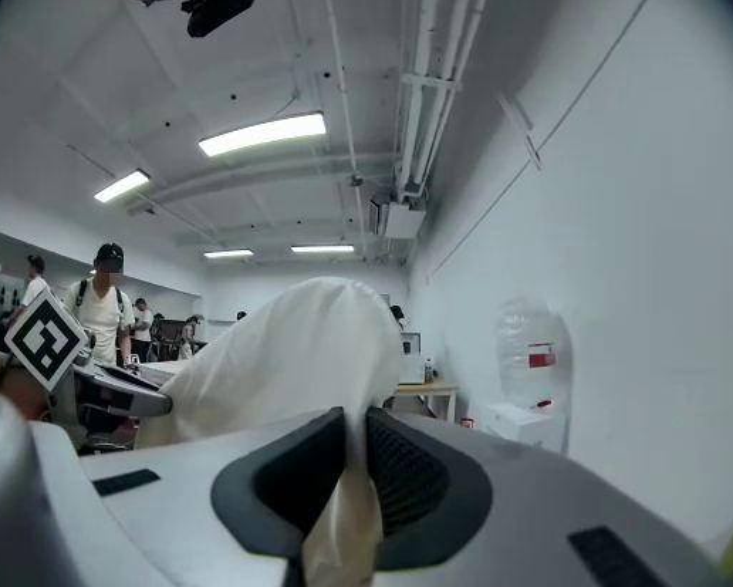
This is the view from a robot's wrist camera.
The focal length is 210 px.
How far is the surface at 397,194 located from the surface at 266,216?
~2.87 metres
Distance from camera: which is greater, the surface at 397,194 or the surface at 364,213?
The surface at 364,213
Identify whichever of the surface at 519,196 and the surface at 517,397 lies farther from the camera.
The surface at 519,196
If you stretched a string from the surface at 507,260 straight to the surface at 364,213, how long would it be?
~3.10 metres
Tell me how far into the scene the surface at 507,260 sits, measured from the camera.
~1.36 metres
What depth does the camera see the surface at 266,216 at?
~4.15 metres
Camera-to-surface at 385,130 range?
~2.39 metres
